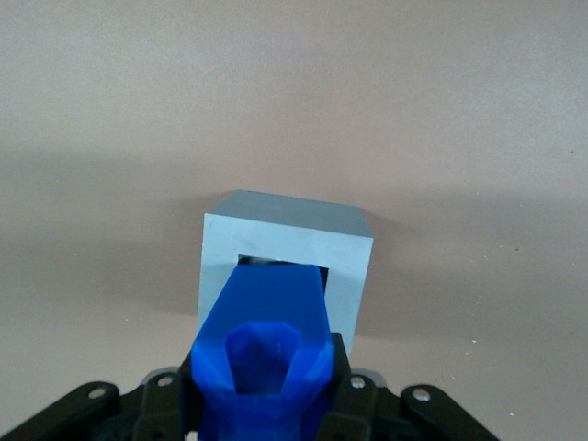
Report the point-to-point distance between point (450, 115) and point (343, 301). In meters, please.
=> My estimate is 0.149m.
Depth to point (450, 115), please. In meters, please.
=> It's 0.242m away.
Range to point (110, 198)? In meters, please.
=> Approximately 0.269m.
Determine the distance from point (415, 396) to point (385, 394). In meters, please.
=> Roughly 0.010m.
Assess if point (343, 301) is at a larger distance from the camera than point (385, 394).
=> yes
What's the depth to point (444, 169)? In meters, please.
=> The camera is 0.251m from point (444, 169).
